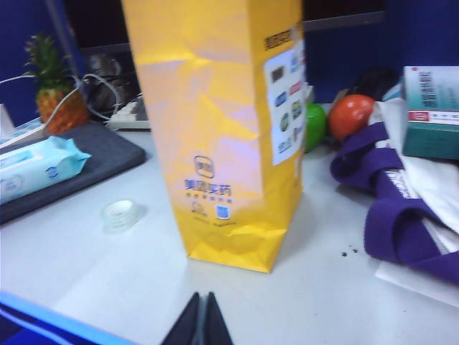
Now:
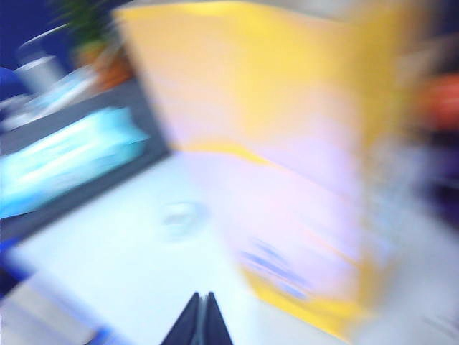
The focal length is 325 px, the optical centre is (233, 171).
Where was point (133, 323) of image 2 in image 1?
[66, 296]
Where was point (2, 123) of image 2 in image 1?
out of view
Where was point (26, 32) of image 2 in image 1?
out of view
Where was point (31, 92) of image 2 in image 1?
out of view
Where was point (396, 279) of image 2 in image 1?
[310, 231]
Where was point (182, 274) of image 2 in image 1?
[121, 254]
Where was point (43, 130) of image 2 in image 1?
out of view
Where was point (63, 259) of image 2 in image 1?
out of view
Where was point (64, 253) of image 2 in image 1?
out of view
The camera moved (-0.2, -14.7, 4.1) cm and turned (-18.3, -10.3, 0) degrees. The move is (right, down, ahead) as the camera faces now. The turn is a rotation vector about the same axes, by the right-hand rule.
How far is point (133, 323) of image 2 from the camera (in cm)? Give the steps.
In image 1: (66, 296)
Lens distortion: small
Without the rotation = (66, 296) rotated by (18.3, 10.3, 0) degrees = (142, 182)
Disparity in y = 182 - 323 = -141 px
Pixels from centre = 182 - 171 = 11 px
Depth = (focal length * move down - pixels from centre * move ahead) / disparity = (325 * (-14.7) - 11 * 4.1) / (-141) = (-4777.5 - 45.1) / (-141) = -4822.6 / (-141) = 34.2 cm
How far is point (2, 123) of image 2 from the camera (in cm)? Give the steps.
In image 1: out of view, so can't triangulate
Depth by eye ~ 70.8 cm
